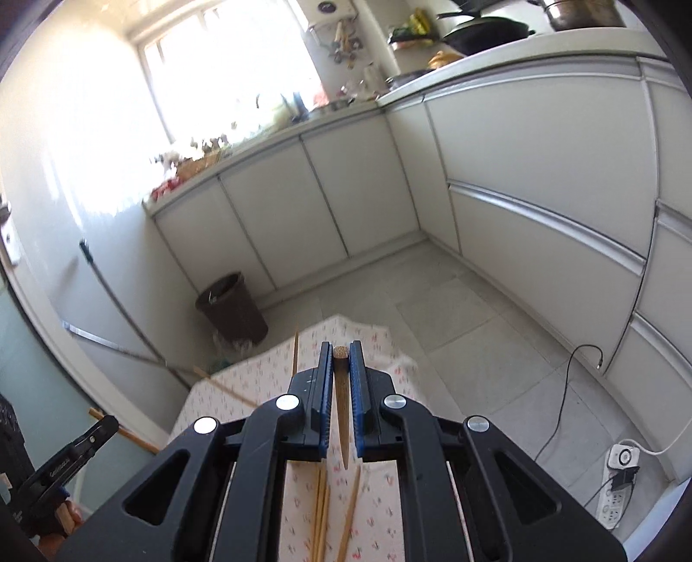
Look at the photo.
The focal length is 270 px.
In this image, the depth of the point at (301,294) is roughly 139 cm.
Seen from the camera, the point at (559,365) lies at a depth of 54 cm.
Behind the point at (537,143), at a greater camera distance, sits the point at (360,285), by 89 cm.
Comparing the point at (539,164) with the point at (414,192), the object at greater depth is the point at (414,192).
